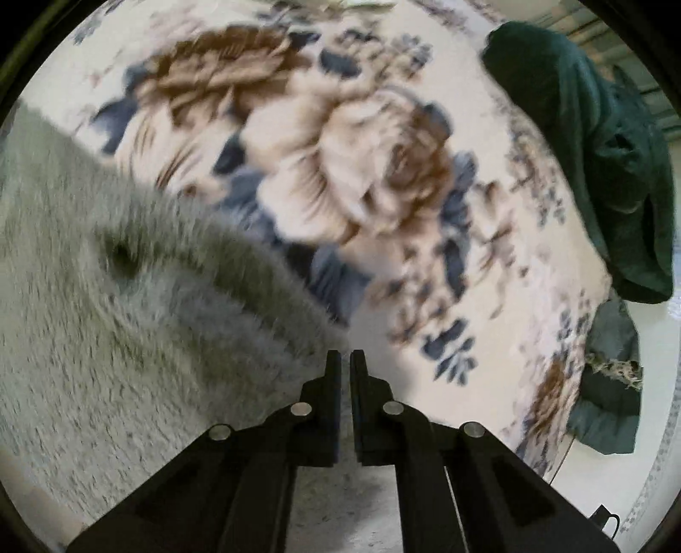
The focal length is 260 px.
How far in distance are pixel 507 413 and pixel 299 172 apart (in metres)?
0.358

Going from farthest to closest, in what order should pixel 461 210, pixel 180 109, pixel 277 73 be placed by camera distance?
1. pixel 461 210
2. pixel 277 73
3. pixel 180 109

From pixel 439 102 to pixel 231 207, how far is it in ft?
0.885

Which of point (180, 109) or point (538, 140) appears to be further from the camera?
point (538, 140)

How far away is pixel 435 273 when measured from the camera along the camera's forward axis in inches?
8.54

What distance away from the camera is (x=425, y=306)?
8.33 inches

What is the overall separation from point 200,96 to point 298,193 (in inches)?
4.99

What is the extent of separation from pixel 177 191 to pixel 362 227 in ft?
0.459

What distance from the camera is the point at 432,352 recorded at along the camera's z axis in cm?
21.3

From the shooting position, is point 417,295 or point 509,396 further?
point 509,396

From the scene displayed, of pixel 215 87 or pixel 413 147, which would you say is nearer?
pixel 215 87

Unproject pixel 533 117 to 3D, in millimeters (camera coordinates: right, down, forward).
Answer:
(373, -338, 319)

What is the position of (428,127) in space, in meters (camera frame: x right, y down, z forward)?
(0.092, -0.174, 0.228)

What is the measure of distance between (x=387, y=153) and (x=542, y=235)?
278 millimetres

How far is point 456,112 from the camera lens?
0.249 metres

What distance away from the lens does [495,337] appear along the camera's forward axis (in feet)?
0.811

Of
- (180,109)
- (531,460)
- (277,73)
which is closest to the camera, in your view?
(180,109)

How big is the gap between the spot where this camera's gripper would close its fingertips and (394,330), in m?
0.080

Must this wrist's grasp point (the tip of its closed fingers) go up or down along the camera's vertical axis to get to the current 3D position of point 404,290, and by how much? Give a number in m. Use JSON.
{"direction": "up", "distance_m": 0.035}

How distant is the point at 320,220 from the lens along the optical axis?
18.3cm

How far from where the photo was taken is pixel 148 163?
135 mm

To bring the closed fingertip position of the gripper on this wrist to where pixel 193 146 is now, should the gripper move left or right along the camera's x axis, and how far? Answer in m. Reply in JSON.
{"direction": "left", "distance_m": 0.109}

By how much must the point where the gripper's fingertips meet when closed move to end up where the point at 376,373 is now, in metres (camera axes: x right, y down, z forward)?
(0.027, 0.029, 0.063)

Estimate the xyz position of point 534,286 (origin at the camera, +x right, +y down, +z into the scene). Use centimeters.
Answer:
(26.1, -0.5, 28.5)

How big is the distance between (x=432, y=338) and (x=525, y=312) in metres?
0.167

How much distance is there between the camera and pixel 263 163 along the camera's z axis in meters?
0.168

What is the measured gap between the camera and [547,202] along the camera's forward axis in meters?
0.314
